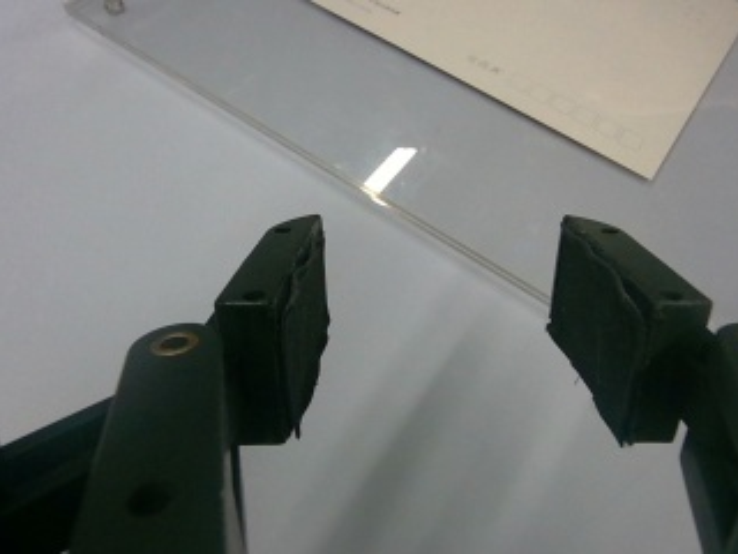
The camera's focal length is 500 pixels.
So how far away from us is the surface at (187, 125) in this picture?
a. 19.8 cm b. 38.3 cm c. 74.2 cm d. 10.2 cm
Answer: a.
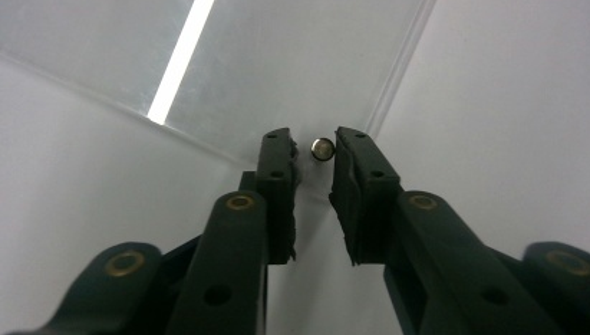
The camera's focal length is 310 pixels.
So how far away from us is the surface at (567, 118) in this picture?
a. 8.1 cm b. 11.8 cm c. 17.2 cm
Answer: b.
